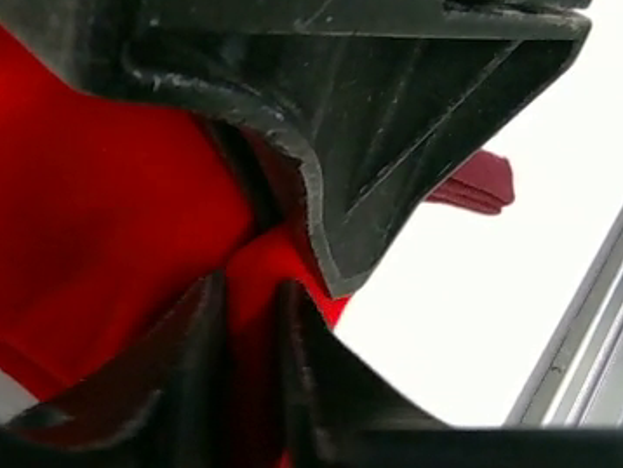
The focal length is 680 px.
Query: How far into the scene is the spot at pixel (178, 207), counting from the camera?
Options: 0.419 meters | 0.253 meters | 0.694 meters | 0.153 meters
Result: 0.153 meters
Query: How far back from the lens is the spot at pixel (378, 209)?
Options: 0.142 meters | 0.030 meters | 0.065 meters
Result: 0.142 meters
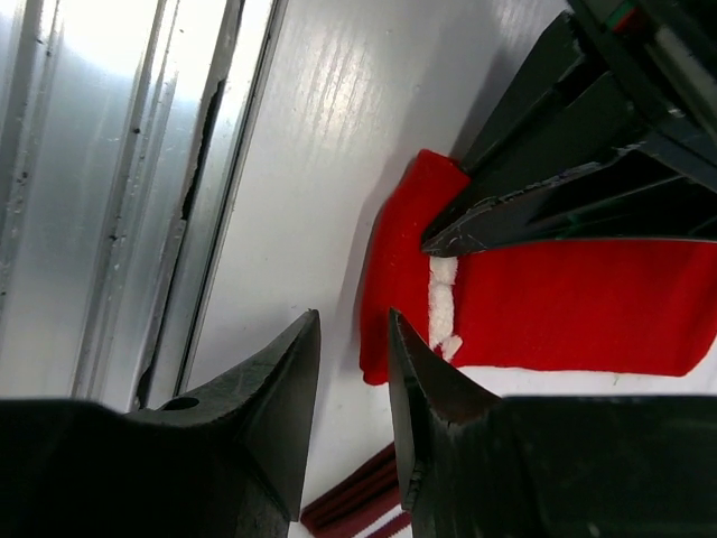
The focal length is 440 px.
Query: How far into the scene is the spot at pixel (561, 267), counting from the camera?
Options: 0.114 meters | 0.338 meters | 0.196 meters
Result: 0.196 meters
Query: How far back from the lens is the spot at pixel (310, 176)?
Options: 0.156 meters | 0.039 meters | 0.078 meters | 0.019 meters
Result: 0.156 meters
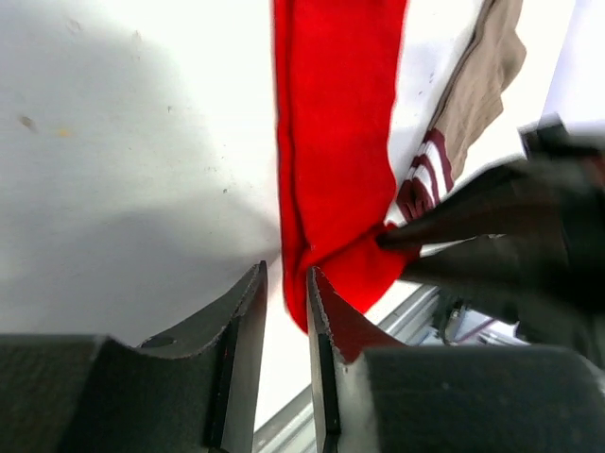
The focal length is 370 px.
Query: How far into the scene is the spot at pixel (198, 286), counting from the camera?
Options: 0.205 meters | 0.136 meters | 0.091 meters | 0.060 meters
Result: 0.136 meters
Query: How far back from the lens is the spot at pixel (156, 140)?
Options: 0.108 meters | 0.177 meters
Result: 0.108 meters
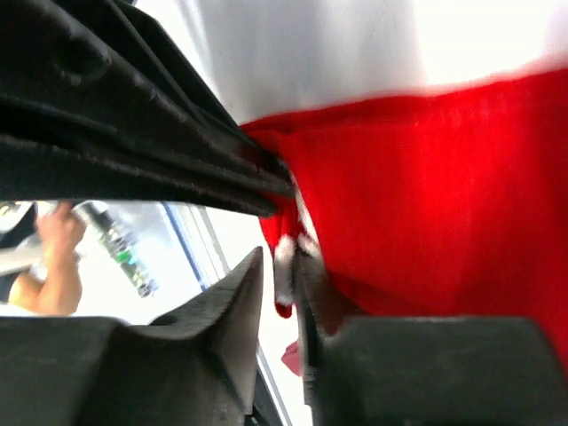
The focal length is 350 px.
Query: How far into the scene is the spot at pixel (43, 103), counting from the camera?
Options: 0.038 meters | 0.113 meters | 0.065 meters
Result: 0.065 meters
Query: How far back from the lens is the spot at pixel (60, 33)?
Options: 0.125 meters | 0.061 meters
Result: 0.061 meters
